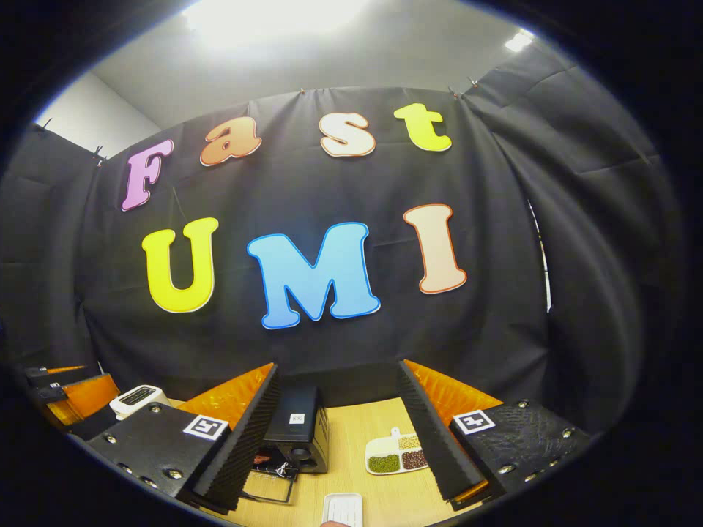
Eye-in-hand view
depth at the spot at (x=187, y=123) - 24 inches.
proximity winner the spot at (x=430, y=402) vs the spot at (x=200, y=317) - The spot at (x=430, y=402).
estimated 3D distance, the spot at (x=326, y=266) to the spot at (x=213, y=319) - 15 inches.
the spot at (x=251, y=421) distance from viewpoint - 3 inches.
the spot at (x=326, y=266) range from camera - 26 inches.
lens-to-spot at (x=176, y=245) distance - 23 inches.
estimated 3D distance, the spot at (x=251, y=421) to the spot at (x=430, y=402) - 3 inches.
